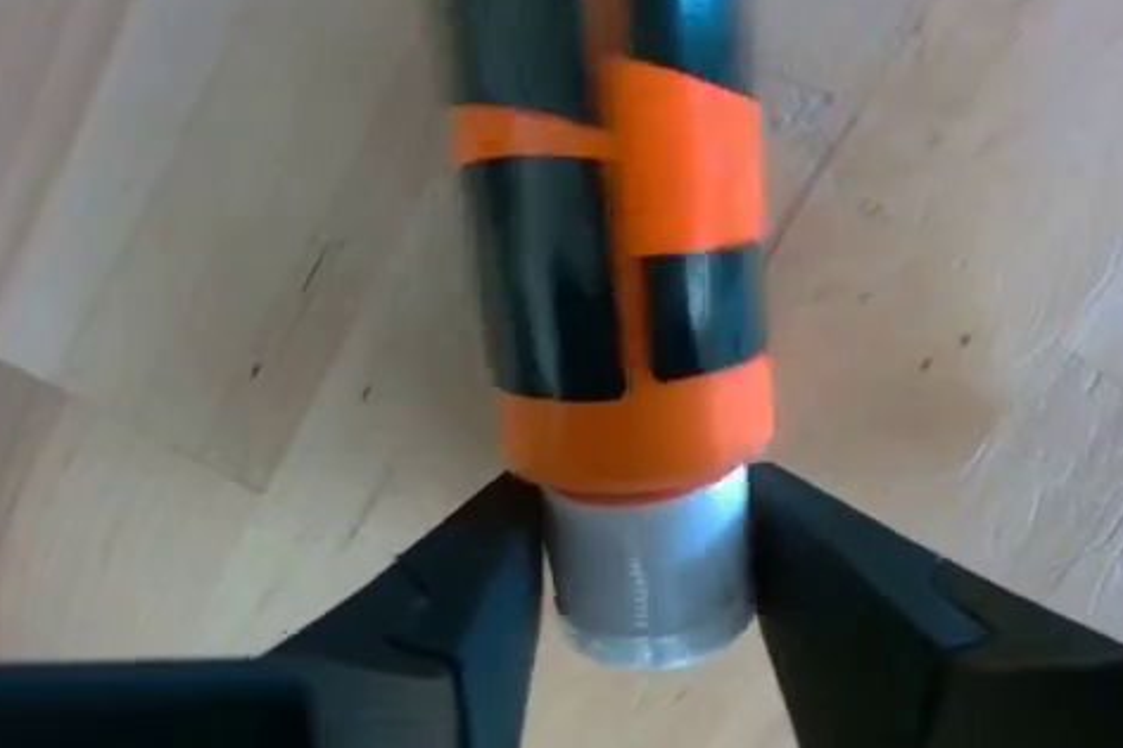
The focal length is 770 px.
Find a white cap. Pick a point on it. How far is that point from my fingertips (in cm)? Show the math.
Where the fingertips would meet: pixel (662, 500), depth: about 10.9 cm
White cap: pixel (646, 556), depth: about 9.0 cm
Forward = object depth - fingertip depth = 9.0 - 10.9 = -1.9 cm
Right of the fingertips: about -0.4 cm
Down from the fingertips: about 0.3 cm
Straight-line distance = sqrt(forward^2 + right^2 + down^2) = sqrt((-1.9)^2 + (-0.4)^2 + 0.3^2) = 2.0 cm
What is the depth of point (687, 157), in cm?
8.0
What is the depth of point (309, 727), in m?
0.035
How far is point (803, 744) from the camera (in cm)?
8.6
